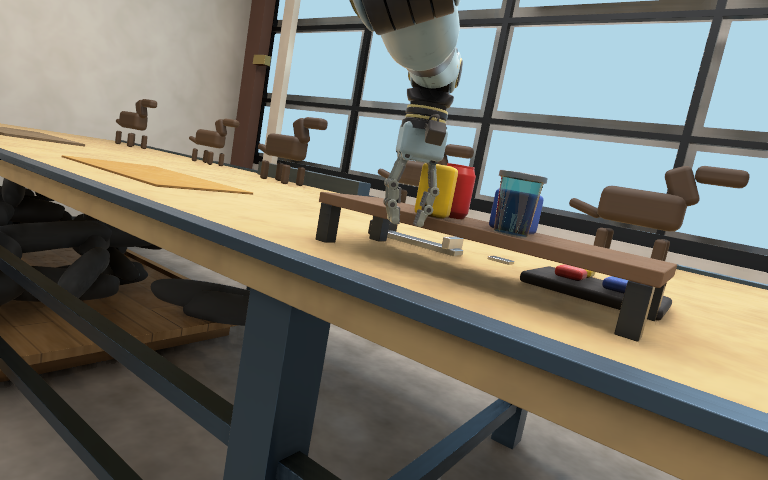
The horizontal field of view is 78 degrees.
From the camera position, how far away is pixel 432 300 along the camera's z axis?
1.891 ft

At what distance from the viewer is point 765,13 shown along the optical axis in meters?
2.901

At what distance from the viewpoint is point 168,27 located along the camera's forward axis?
5.071 m

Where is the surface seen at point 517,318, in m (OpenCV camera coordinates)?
(0.175, 0.103, 0.624)

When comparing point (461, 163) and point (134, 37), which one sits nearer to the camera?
point (461, 163)

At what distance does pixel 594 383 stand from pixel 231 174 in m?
2.299

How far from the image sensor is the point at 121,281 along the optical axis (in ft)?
8.289

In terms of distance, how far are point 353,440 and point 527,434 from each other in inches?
32.39

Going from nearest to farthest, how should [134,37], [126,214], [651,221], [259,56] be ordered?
[126,214] < [651,221] < [134,37] < [259,56]

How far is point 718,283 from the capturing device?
1496mm

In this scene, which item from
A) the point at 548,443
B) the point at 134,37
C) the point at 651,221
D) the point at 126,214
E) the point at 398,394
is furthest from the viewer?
the point at 134,37

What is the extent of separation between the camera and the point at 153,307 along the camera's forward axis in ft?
7.885

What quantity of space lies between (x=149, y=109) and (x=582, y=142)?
14.242ft

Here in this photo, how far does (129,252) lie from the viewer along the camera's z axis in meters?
3.240

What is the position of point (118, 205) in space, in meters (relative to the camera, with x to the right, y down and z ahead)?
(-0.555, -0.072, 0.995)

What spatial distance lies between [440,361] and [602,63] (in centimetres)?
356.6

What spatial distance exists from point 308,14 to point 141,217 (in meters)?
4.858

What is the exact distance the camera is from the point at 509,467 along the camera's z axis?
185.4 cm

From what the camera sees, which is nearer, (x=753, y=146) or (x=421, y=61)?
(x=421, y=61)

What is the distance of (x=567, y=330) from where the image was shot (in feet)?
2.001

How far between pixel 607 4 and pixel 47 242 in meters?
3.907

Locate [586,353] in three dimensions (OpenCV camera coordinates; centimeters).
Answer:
(20.3, 11.4, 47.8)

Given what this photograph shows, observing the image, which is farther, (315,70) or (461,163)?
(315,70)
